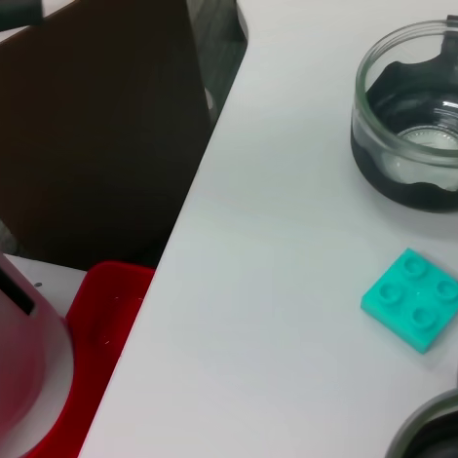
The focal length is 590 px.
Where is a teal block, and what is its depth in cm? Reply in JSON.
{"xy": [416, 297], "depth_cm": 23.3}
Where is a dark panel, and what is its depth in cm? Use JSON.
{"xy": [86, 128], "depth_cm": 83.2}
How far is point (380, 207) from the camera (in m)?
0.26
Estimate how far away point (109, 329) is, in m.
0.76
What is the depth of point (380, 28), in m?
0.32
